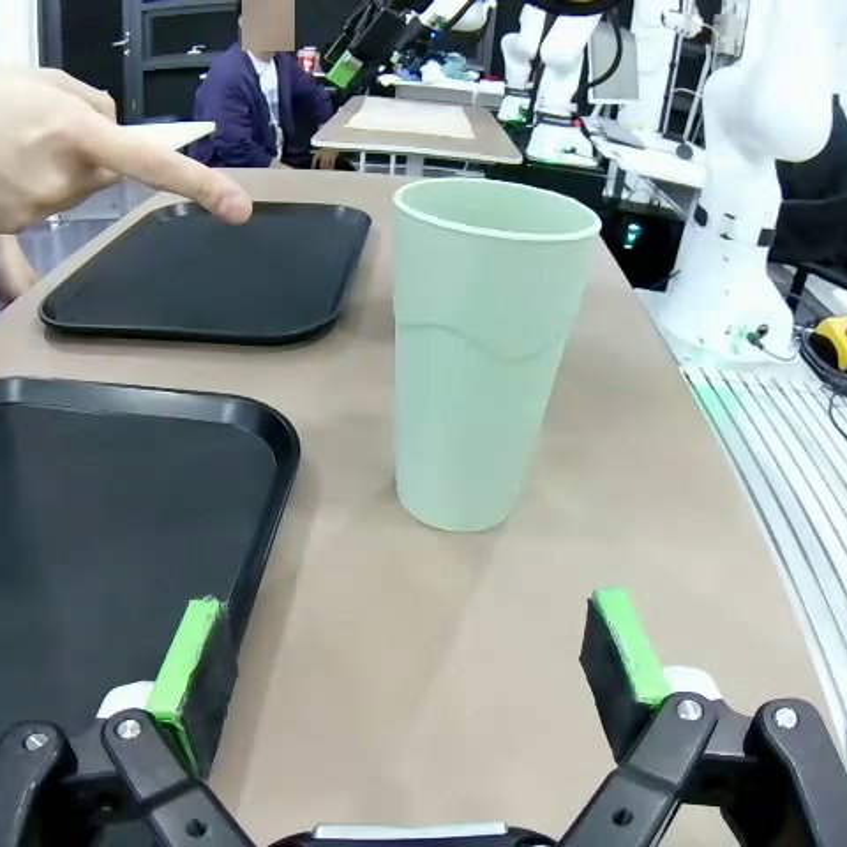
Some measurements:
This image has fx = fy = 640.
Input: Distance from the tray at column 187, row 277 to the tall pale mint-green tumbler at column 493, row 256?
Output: 15.9 inches
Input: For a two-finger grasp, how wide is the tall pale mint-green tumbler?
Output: 2.8 inches
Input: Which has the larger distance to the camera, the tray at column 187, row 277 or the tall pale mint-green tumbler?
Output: the tray
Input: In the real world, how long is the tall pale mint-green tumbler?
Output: 6.7 inches
